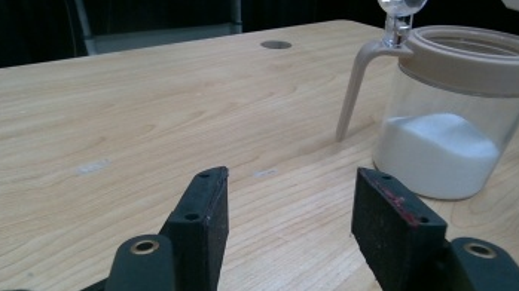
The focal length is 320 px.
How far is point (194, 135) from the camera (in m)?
0.276
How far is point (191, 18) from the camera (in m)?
1.612
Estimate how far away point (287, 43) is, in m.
0.510
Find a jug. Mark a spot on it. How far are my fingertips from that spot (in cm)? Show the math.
Where the fingertips would meet: pixel (288, 196), depth ≈ 11.4 cm
Jug: pixel (472, 74), depth ≈ 16.6 cm
Forward = object depth - fingertip depth = 16.6 - 11.4 = 5.2 cm
Right of the fingertips ≈ 10.0 cm
Down from the fingertips ≈ -6.0 cm
Straight-line distance = √(forward² + right² + down²) = √(5.2² + 10.0² + (-6.0)²) = 12.8 cm
